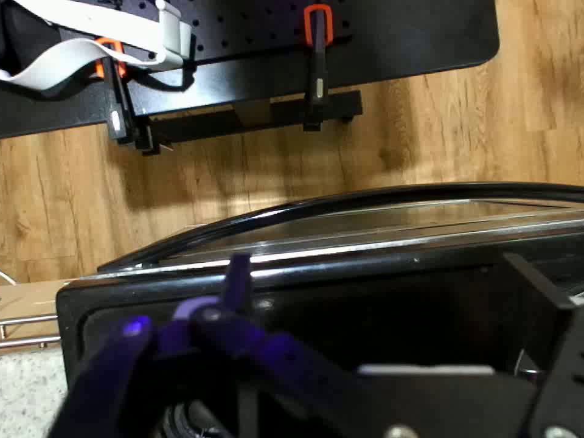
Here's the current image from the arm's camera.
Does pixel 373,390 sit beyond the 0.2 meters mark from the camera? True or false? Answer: false
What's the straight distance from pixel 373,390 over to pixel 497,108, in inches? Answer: about 62.1 inches
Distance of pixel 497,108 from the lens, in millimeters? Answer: about 1463 millimeters
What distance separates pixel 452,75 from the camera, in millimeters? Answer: about 1440 millimeters
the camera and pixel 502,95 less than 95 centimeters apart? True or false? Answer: false
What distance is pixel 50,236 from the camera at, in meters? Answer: about 1.378 meters
